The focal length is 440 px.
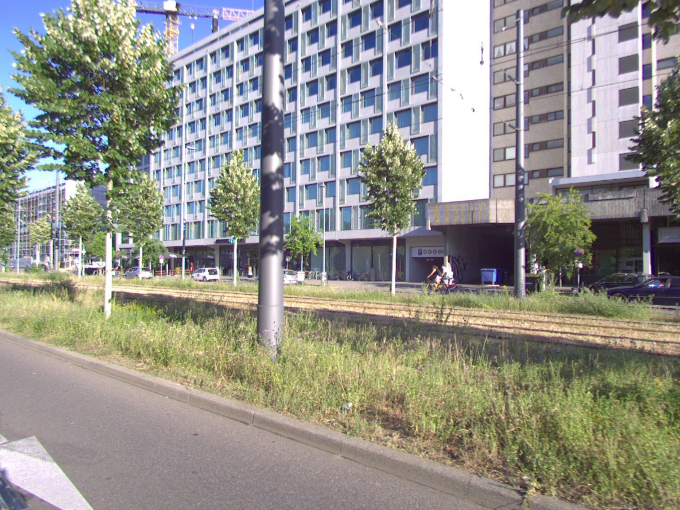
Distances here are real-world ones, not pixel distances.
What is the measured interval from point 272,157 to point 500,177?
4602cm

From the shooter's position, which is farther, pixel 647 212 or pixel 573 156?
pixel 573 156

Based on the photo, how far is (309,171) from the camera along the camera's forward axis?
159 feet

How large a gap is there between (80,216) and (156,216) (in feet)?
30.6

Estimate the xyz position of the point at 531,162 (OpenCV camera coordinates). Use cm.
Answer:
(1963, -924, 4546)

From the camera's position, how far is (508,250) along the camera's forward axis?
5202 centimetres

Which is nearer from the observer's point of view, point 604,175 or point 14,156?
point 14,156

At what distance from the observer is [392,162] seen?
56.3ft

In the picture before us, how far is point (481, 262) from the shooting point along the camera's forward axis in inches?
1777

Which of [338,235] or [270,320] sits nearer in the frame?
[270,320]

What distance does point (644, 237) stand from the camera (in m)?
29.9

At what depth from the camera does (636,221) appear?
35.0 meters

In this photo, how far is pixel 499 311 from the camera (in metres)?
13.2

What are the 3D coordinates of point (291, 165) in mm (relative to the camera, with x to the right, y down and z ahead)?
(-5591, -10008, 50494)

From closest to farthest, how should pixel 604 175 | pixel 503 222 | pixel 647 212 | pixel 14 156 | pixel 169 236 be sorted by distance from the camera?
pixel 14 156, pixel 647 212, pixel 503 222, pixel 604 175, pixel 169 236

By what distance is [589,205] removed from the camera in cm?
3063

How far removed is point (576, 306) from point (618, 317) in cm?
121

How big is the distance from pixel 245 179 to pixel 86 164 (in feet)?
48.7

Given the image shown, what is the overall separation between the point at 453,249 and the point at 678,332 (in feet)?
102

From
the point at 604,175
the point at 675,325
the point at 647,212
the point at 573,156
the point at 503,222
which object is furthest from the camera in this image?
the point at 573,156

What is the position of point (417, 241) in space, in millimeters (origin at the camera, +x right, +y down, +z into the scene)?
(7397, -1245, 42555)

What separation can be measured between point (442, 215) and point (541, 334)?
27611mm

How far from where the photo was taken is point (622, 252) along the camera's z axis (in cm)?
3834
